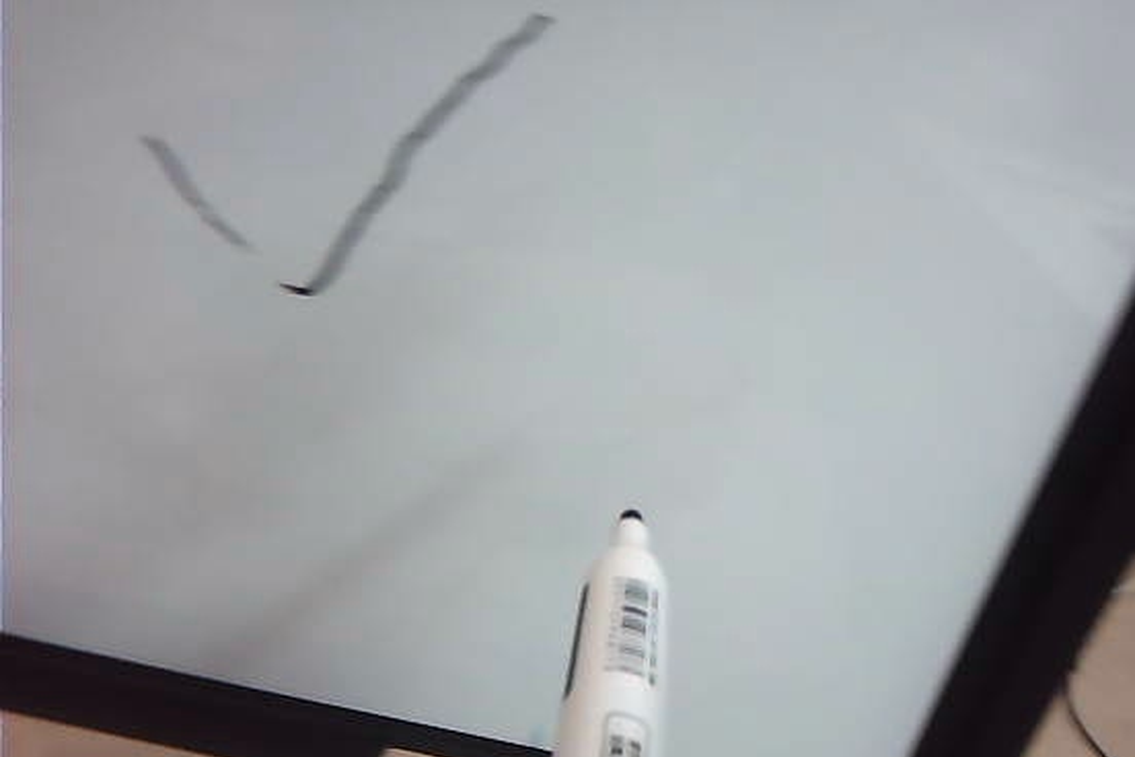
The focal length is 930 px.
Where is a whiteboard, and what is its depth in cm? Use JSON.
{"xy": [720, 311], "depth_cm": 29.6}
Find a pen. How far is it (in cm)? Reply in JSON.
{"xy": [615, 702], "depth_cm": 11.7}
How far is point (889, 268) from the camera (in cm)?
28.4
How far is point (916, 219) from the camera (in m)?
0.277
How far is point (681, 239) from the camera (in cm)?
28.7
